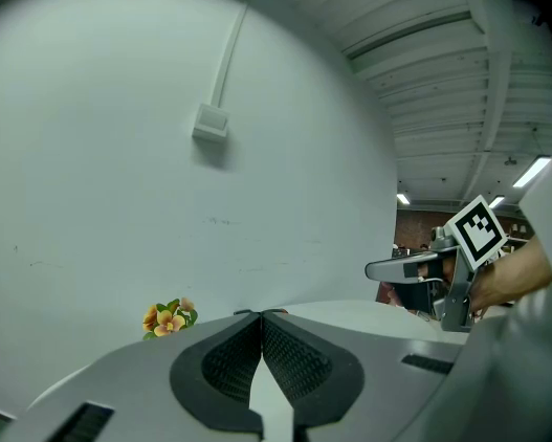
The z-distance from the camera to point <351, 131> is 87 centimeters.
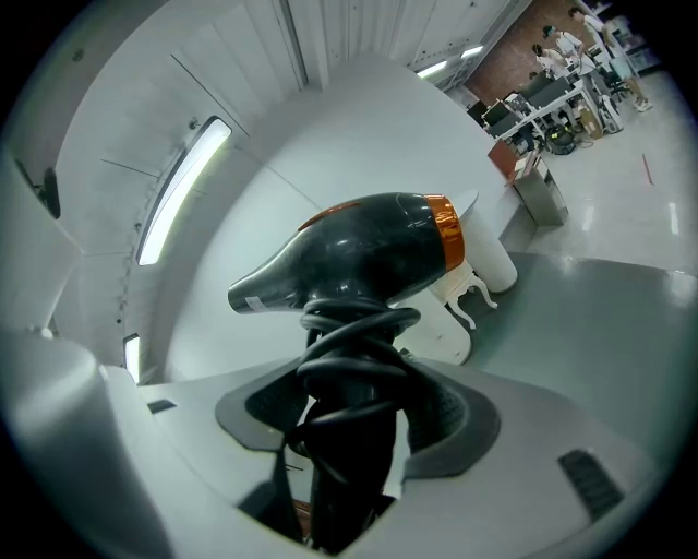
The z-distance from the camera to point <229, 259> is 127 centimeters.
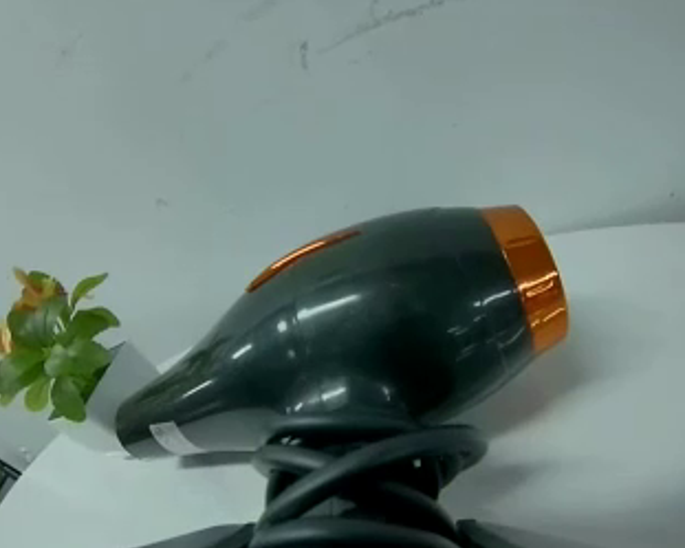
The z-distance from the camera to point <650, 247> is 16 centimeters.
